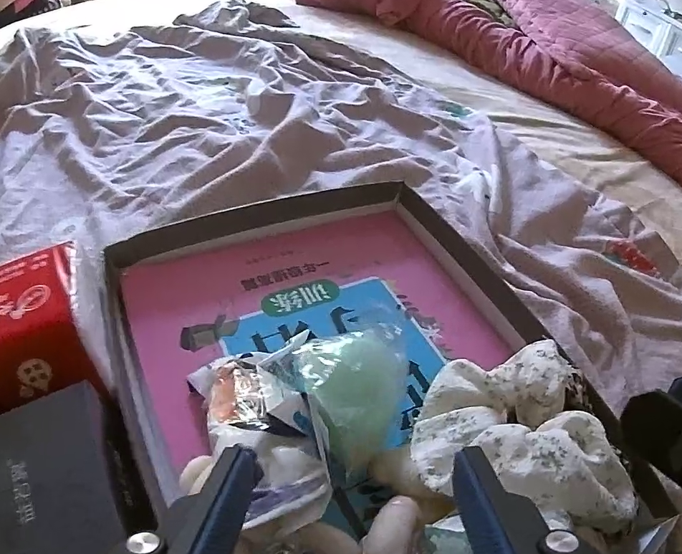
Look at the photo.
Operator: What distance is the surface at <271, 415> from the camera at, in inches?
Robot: 6 inches.
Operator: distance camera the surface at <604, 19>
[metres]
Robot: 0.80 metres.
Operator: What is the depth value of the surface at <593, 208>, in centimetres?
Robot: 41 centimetres.
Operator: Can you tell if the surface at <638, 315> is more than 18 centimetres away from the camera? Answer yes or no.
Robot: Yes.
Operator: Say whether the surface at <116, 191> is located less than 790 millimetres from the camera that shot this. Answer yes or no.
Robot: Yes.
